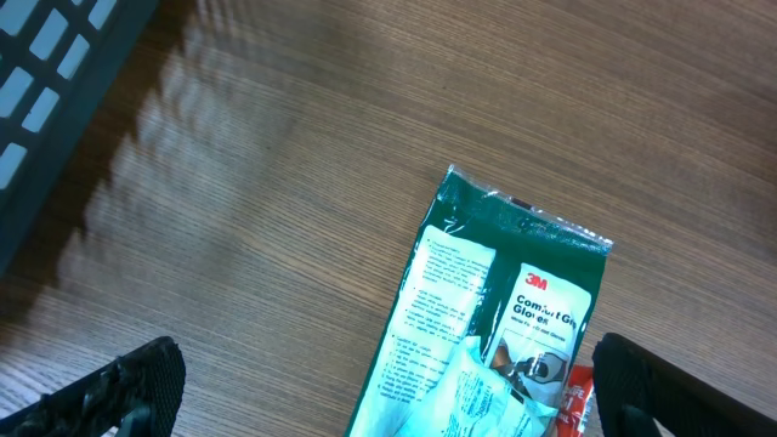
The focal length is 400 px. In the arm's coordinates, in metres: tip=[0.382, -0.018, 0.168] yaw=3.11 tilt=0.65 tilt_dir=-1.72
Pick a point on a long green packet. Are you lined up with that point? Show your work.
Long green packet: at (500, 283)
Where the gripper would land if lowered vertically: (364, 317)
Error right in the image ≈ 0.092 m
Error up in the image ≈ 0.024 m
Image right, in the arm's axes = (cos(yaw), sin(yaw)) = (cos(3.11), sin(3.11)) = (-1.000, 0.032)
Image up, in the arm's axes = (-sin(yaw), cos(yaw)) = (-0.032, -1.000)
Move = error right * image right + error up * image up = 0.092 * (-1.000, 0.032) + 0.024 * (-0.032, -1.000) = (-0.093, -0.021) m
Goal = tip + move = (0.382, -0.018) + (-0.093, -0.021) = (0.289, -0.039) m
Distance to move = sqrt((-0.093)^2 + (-0.021)^2) = 0.095 m
Lined up (within 0.02 m)? 0.095 >= 0.02, so no
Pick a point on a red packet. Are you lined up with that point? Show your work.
Red packet: at (580, 410)
Where the gripper would land if lowered vertically: (364, 317)
Error right in the image ≈ 0.139 m
Error up in the image ≈ -0.057 m
Image right, in the arm's axes = (cos(yaw), sin(yaw)) = (cos(3.11), sin(3.11)) = (-1.000, 0.032)
Image up, in the arm's axes = (-sin(yaw), cos(yaw)) = (-0.032, -1.000)
Move = error right * image right + error up * image up = 0.139 * (-1.000, 0.032) + (-0.057) * (-0.032, -1.000) = (-0.137, 0.061) m
Goal = tip + move = (0.382, -0.018) + (-0.137, 0.061) = (0.245, 0.043) m
Distance to move = sqrt((-0.137)^2 + 0.061^2) = 0.150 m
Lined up (within 0.02 m)? 0.150 >= 0.02, so no
